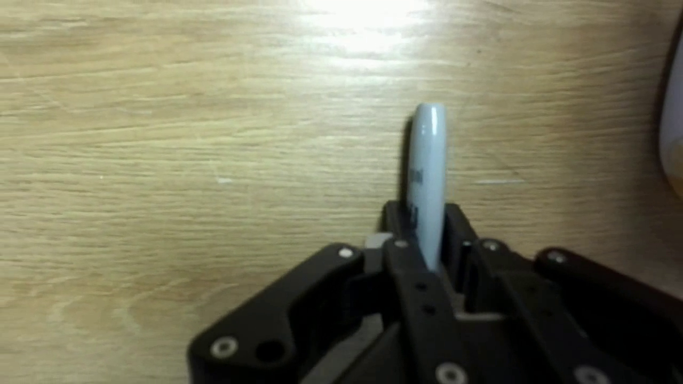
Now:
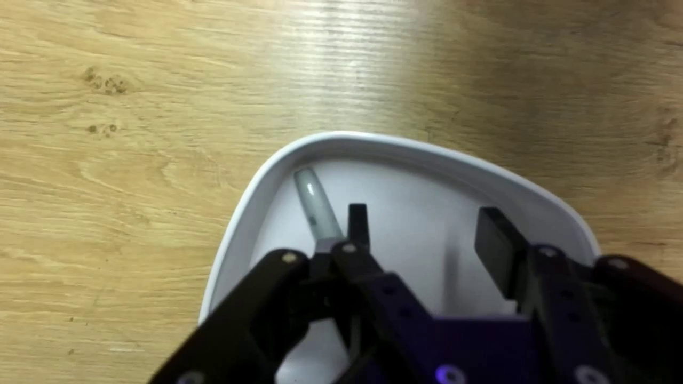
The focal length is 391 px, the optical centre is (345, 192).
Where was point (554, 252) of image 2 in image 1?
on the gripper
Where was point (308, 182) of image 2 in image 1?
moved
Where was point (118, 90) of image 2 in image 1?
out of view
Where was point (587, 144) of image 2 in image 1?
out of view
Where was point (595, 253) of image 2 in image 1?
moved
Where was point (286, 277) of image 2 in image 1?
on the gripper
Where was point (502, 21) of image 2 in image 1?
out of view
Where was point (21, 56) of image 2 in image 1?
out of view
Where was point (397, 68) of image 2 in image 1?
out of view
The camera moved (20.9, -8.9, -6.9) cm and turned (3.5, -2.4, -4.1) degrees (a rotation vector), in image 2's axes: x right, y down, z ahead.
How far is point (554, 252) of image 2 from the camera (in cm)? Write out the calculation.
In image 1: it moves with the camera, so can't triangulate
Depth ≈ 12.5 cm
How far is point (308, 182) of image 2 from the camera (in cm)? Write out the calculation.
In image 1: it moved, so can't triangulate
Depth ≈ 21.2 cm
